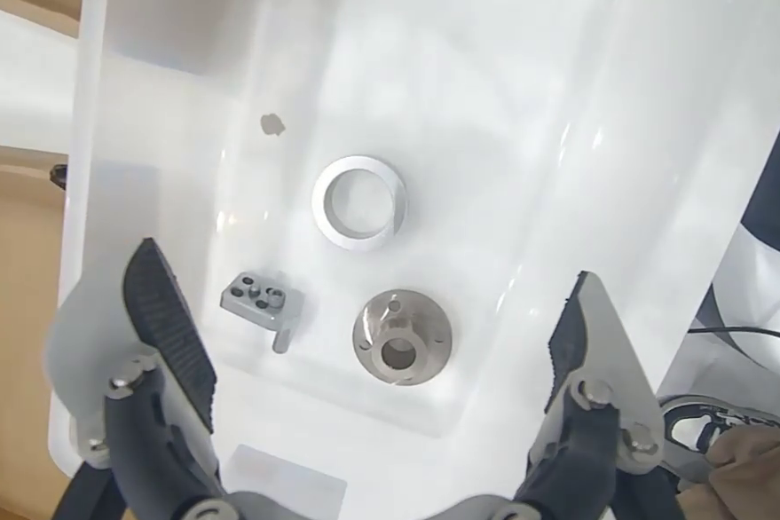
**If a robot that mixes up left and right were told to grab the one on the right in this view, which of the small drilled block at x=262, y=303 or the flanged hub would it grab?**
The small drilled block.

**A gripper sweeps horizontally across the image from the left edge to the right edge. Which does it pass first, the flanged hub or the small drilled block at x=262, y=303?**
The small drilled block.

